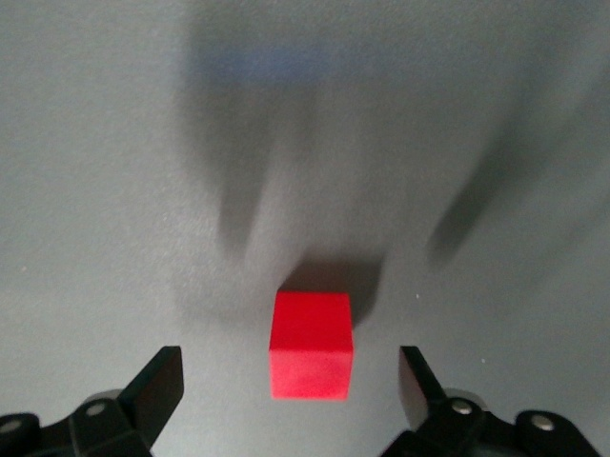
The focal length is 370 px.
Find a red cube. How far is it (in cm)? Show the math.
Position in the image: (311, 343)
Edge pixels: (310, 399), (312, 291)
Size in the image = sqrt((312 - 310)^2 + (399 - 291)^2) = 108 px
Actual size ≈ 4.7 cm
Distance = focal length * actual size / size in the image = 370 * 4.7 / 108 = 16.1 cm
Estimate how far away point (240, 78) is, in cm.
12.5
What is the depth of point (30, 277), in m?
0.176
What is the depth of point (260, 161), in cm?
14.2
